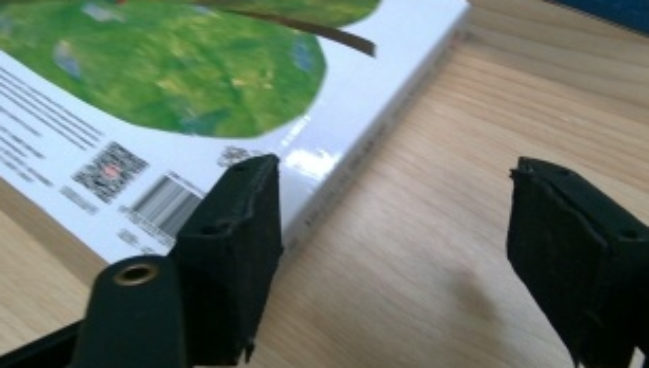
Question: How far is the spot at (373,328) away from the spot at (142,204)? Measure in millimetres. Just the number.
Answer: 67

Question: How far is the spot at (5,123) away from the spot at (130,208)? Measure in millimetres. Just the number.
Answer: 53

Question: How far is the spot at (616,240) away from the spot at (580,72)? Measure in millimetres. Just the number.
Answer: 107

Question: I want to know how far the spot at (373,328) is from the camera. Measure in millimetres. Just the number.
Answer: 114

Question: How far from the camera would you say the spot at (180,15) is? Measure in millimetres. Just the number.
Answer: 158

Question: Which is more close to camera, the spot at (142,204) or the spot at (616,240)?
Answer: spot at (616,240)

